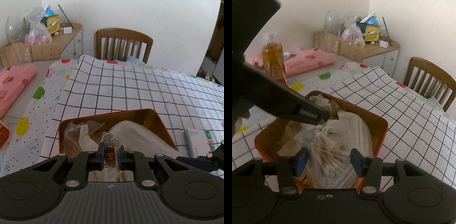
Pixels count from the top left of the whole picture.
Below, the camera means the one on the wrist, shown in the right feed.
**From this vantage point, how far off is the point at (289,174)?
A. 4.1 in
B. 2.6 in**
B

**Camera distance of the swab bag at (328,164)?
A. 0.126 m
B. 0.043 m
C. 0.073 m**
A

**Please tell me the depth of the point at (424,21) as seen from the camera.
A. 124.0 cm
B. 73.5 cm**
B

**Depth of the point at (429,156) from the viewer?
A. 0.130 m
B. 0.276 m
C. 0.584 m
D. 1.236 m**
B

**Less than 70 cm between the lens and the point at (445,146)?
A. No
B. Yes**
B

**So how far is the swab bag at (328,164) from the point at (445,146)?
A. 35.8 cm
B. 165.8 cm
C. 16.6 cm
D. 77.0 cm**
A

